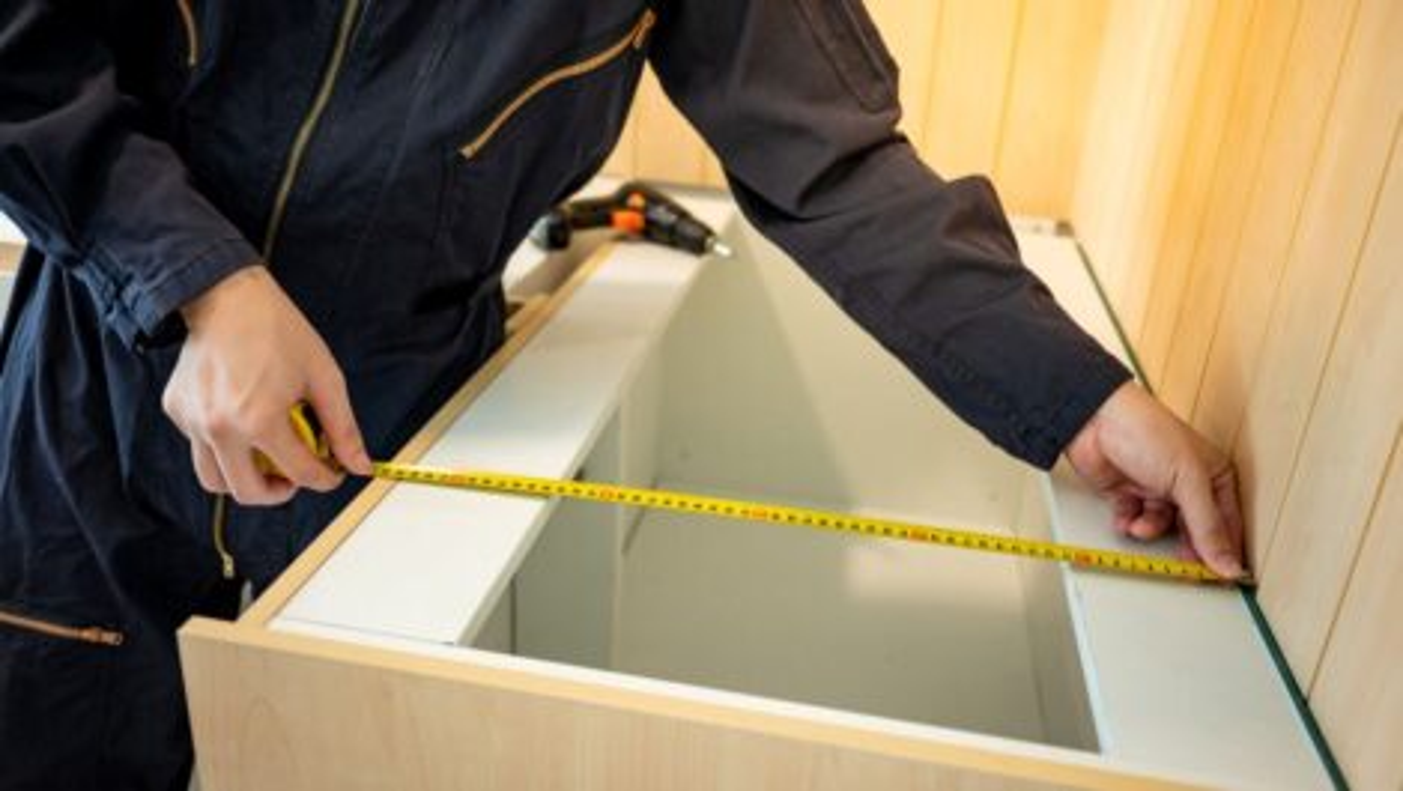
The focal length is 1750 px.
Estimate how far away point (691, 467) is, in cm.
214.6
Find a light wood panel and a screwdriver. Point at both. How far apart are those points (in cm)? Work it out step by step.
Light wood panel: at (547, 726), depth ~ 101.8 cm
Screwdriver: at (631, 222), depth ~ 187.9 cm
Difference across the image ~ 38.0 cm
Depth difference = 187.9 - 101.8 = 86.1 cm
Total distance = sqrt(difference across the image**2 + depth difference**2) = sqrt(38.0**2 + 86.1**2) = 94.1 cm
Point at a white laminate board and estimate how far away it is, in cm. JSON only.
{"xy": [1168, 628], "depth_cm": 112.2}
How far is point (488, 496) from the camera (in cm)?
121.7
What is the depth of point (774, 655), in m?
1.79
